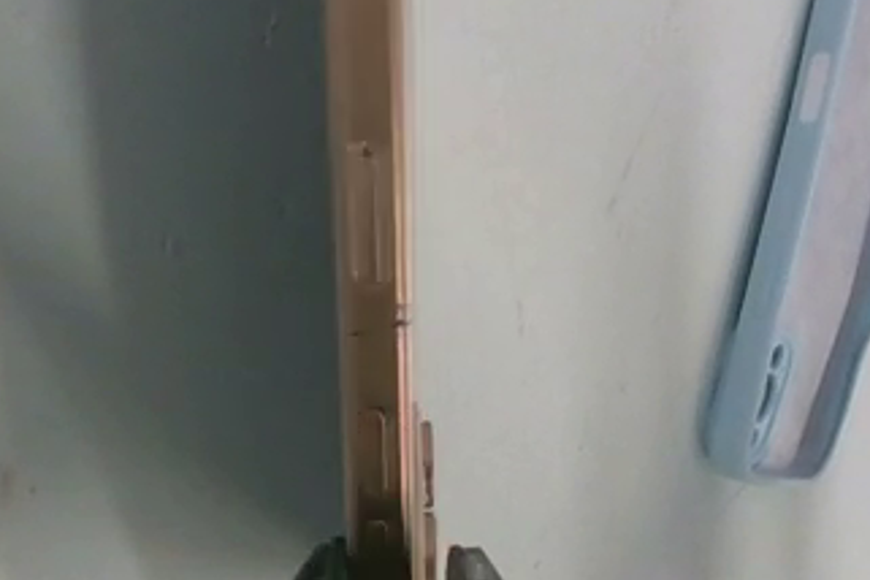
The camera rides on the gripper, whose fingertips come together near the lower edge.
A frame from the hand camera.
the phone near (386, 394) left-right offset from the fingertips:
Left by 0.001 meters.
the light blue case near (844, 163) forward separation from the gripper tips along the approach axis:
0.206 meters.
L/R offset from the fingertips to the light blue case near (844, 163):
Right by 0.144 meters.
